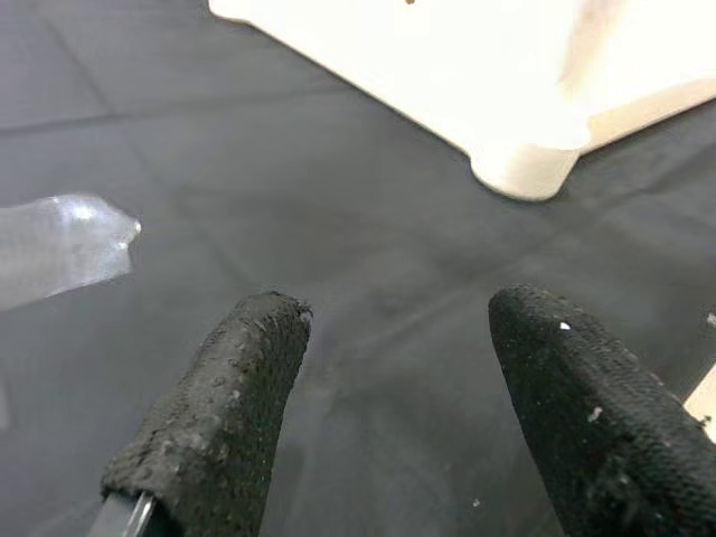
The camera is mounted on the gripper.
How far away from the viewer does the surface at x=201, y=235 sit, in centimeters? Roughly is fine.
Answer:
About 21 centimetres.
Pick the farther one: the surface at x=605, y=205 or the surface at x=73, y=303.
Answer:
The surface at x=605, y=205.
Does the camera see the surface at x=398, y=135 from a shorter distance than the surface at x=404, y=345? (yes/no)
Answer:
No.
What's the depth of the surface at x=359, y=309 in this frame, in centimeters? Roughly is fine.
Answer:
About 19 centimetres.
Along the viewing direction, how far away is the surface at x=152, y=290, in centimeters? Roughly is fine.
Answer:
About 18 centimetres.
